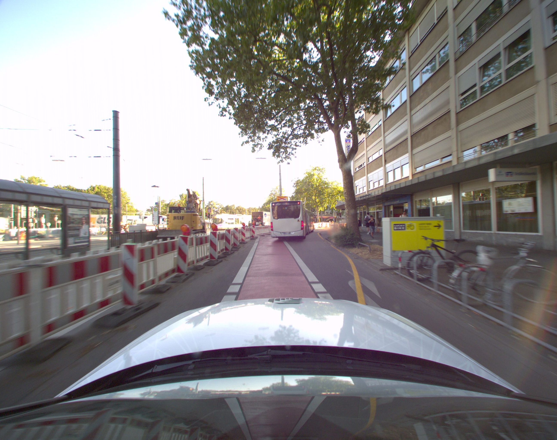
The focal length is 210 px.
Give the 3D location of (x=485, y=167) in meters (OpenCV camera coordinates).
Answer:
(7.92, -1.97, 8.13)

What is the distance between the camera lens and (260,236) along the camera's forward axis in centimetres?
2142

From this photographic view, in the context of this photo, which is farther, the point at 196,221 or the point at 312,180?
the point at 312,180

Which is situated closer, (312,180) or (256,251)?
(256,251)

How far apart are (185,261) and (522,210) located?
1268 centimetres

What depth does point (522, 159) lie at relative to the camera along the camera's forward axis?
7086 millimetres

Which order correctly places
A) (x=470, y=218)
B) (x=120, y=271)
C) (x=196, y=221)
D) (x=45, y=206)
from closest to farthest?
(x=120, y=271), (x=45, y=206), (x=470, y=218), (x=196, y=221)

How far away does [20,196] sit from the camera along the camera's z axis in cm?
727

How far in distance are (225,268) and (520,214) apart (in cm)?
1208

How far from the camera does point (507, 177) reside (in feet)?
24.4

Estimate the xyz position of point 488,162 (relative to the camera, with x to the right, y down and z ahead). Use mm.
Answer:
(7392, -1987, 7467)

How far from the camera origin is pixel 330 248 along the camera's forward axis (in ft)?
37.6

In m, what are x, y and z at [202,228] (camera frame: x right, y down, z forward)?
(-7.21, 0.86, 18.76)

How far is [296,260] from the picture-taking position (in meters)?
8.26

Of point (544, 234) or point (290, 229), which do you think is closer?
point (544, 234)

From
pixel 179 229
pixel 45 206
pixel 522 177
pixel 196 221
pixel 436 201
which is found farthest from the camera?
pixel 196 221

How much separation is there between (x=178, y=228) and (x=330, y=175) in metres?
39.1

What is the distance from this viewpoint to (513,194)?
29.5 ft

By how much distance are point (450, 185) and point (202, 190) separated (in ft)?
95.2

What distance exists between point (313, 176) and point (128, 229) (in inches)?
1427

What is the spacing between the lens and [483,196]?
33.9 ft

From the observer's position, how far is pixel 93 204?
34.0 feet

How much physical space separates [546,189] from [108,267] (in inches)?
519
